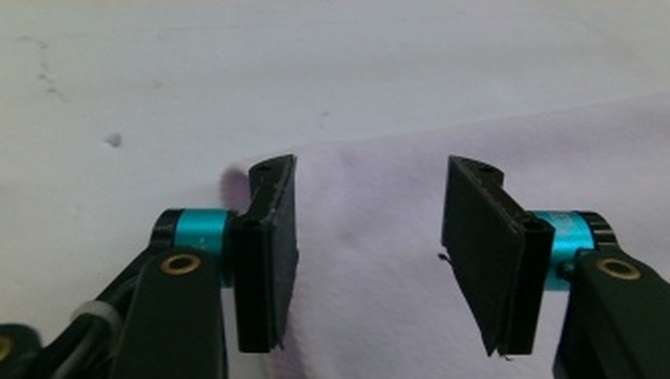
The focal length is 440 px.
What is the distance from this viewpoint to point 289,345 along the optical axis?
0.424 feet

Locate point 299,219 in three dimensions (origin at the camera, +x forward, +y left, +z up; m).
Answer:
(0.155, 0.012, -0.011)

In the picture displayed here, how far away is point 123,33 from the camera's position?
0.630 ft

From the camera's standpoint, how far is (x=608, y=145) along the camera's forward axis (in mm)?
225

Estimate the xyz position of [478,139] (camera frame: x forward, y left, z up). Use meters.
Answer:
(0.204, -0.067, 0.024)

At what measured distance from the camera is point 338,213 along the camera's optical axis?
6.34 inches

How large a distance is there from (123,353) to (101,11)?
19.7cm

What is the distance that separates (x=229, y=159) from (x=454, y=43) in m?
0.157

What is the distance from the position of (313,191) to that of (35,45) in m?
0.132

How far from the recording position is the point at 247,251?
0.073 m

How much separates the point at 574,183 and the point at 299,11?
16.4 cm

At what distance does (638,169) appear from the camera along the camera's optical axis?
21.9cm

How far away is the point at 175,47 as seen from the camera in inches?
7.65

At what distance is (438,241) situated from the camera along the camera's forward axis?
164 millimetres

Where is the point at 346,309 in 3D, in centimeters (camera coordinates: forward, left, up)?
(14.0, -0.3, -3.8)

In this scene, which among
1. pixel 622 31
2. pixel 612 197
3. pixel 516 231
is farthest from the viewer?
pixel 622 31

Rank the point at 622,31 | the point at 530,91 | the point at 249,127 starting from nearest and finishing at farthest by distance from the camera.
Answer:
the point at 249,127 < the point at 530,91 < the point at 622,31

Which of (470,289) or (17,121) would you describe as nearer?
(470,289)

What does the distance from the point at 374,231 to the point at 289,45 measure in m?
0.109

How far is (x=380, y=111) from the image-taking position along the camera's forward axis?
0.658ft

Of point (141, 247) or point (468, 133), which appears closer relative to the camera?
point (141, 247)

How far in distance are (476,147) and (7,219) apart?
18.2cm

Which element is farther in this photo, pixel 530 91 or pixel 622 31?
pixel 622 31
